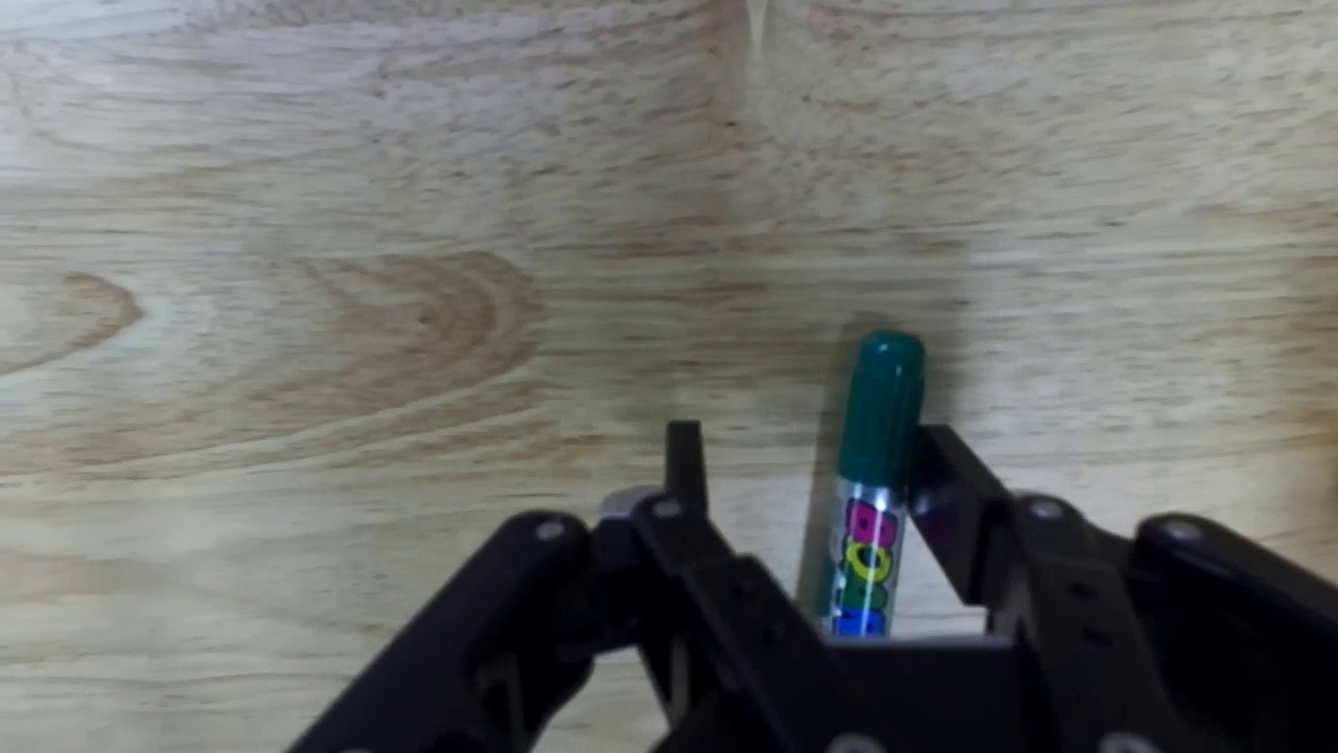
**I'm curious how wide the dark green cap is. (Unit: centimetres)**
1.6

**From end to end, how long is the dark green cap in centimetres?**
3.5

